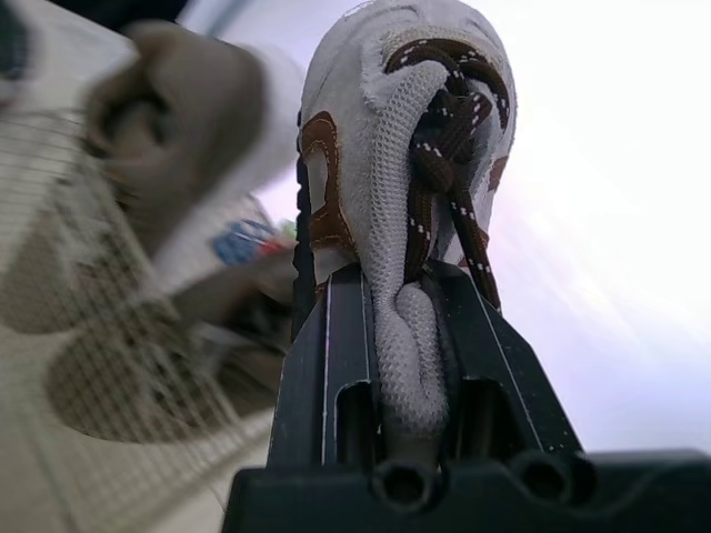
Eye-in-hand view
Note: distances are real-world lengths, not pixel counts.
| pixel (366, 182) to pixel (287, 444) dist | 1.8 in |
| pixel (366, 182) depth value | 3.1 in |
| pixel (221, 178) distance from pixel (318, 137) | 7.4 in |
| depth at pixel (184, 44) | 8.7 in |
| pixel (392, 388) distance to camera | 2.4 in |
